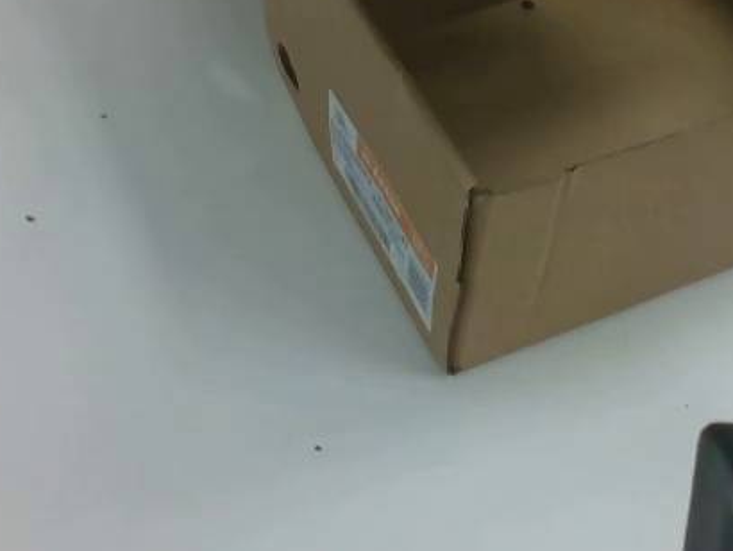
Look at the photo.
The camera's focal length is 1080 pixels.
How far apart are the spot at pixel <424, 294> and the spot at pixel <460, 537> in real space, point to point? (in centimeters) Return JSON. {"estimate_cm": 10.1}
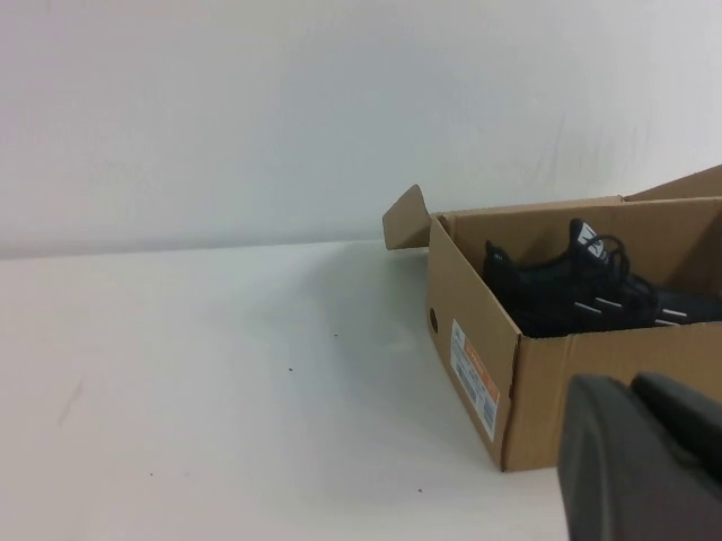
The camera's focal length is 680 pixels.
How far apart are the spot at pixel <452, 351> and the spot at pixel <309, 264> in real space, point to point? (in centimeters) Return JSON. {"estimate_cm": 27.8}
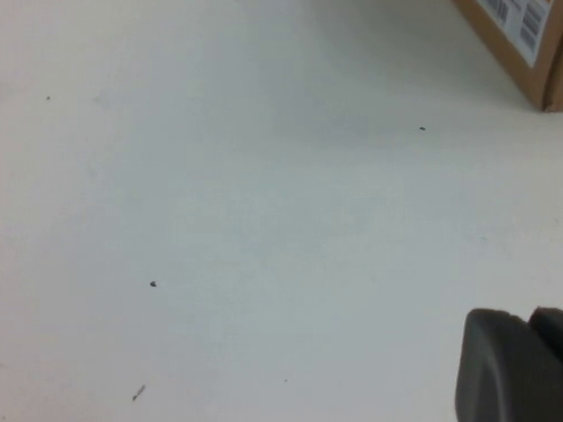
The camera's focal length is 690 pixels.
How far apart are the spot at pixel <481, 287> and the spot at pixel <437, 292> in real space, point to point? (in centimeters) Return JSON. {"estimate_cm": 1.9}
